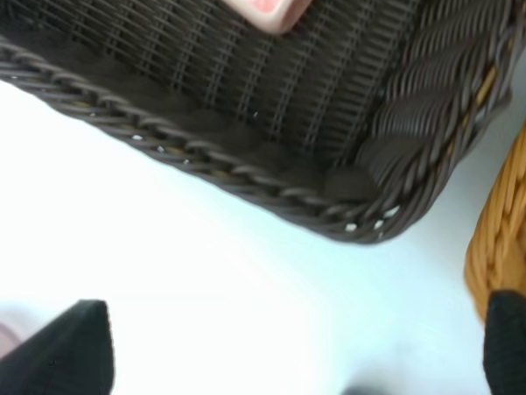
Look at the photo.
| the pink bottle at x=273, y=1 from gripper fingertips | 7 in |
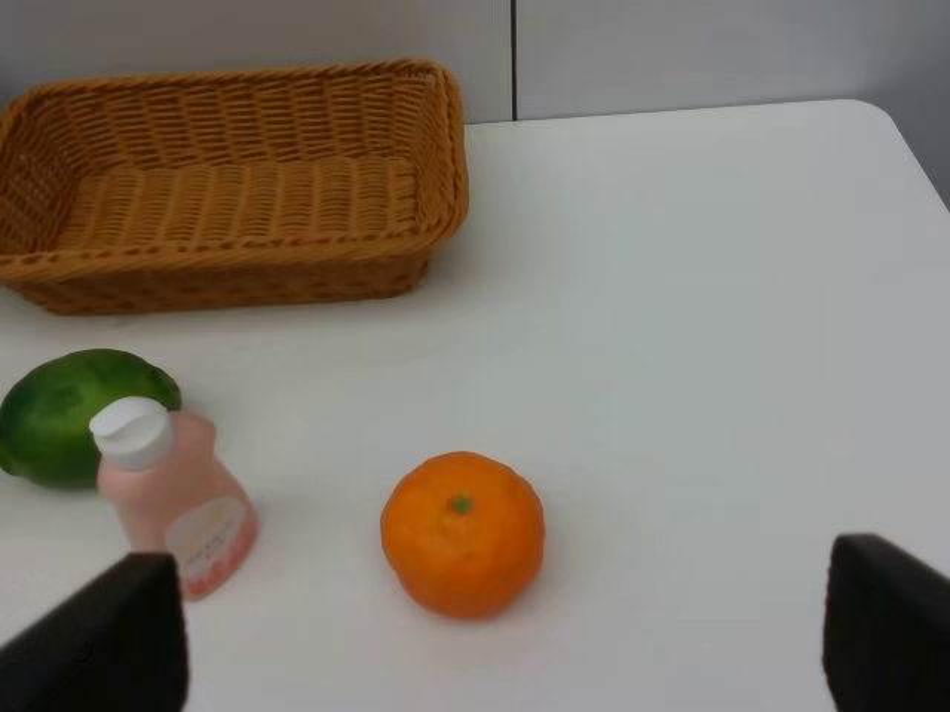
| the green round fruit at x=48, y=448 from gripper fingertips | 14 in |
